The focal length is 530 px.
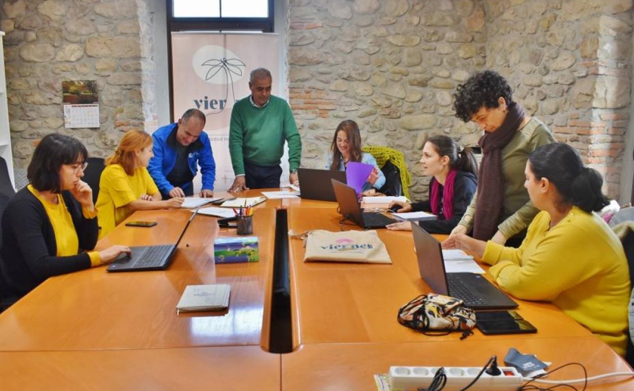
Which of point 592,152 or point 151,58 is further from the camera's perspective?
point 151,58

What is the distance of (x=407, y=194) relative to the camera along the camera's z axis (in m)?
4.46

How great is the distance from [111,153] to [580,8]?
4.07 metres

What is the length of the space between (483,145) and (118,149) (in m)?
2.07

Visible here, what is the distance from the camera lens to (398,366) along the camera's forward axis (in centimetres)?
115

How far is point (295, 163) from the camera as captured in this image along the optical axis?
13.9ft

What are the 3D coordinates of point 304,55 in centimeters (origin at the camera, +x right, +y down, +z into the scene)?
(-12, -133, 500)

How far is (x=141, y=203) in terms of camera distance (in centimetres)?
315

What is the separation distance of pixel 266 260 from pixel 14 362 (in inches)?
40.0

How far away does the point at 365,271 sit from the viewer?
196 centimetres

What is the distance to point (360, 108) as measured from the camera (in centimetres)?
511

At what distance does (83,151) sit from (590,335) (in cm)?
195

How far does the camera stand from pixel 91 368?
1222 millimetres

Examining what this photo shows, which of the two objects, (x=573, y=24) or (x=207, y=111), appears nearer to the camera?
(x=573, y=24)

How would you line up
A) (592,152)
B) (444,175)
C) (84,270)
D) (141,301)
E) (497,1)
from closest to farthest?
(141,301)
(84,270)
(444,175)
(592,152)
(497,1)

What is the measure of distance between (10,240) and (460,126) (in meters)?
4.22

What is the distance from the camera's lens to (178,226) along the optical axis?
108 inches

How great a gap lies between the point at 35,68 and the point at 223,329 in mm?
4311

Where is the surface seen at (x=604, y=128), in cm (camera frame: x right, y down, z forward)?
(196, -46, 360)

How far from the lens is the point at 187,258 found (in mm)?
2129

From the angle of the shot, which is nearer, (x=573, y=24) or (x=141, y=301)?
(x=141, y=301)

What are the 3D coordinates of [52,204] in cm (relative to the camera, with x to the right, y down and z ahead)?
(-109, 4, 217)

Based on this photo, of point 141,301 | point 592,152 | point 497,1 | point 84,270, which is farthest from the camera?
point 497,1
